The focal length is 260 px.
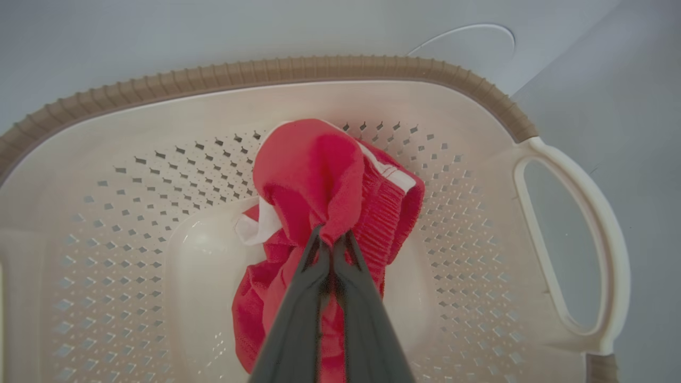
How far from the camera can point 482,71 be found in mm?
239
